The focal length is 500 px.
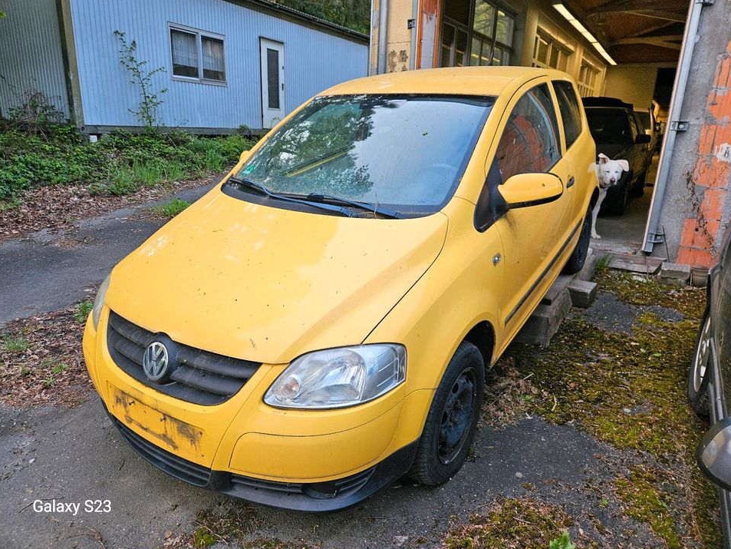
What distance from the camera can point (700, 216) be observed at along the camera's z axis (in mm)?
5087

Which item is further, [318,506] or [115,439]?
[115,439]

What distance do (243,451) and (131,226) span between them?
19.6 feet

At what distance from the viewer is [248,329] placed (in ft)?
6.28

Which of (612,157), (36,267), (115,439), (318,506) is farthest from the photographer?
(612,157)

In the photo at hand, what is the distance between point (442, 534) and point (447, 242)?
1.28 meters

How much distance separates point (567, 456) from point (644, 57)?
20311mm

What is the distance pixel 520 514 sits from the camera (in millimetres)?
2268

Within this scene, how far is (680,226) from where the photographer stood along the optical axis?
5247 mm

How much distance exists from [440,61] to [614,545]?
758cm

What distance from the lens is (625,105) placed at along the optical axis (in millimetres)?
9150

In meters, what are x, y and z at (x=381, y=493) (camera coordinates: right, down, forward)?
(0.08, 1.04, 2.40)

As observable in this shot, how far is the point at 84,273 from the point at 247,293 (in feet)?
13.1

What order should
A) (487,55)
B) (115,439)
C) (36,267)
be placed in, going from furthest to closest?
(487,55), (36,267), (115,439)

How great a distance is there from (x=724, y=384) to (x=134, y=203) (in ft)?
26.9

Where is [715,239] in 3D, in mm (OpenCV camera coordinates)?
(3535, -356, 5083)

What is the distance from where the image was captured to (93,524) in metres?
2.24

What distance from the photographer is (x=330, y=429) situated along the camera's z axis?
181 centimetres

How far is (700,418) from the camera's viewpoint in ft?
9.75

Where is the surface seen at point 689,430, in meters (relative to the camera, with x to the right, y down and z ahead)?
(1.85, 0.89, 2.88)

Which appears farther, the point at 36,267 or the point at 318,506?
the point at 36,267

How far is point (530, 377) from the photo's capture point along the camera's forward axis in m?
3.38

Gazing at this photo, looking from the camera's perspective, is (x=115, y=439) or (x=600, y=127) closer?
(x=115, y=439)
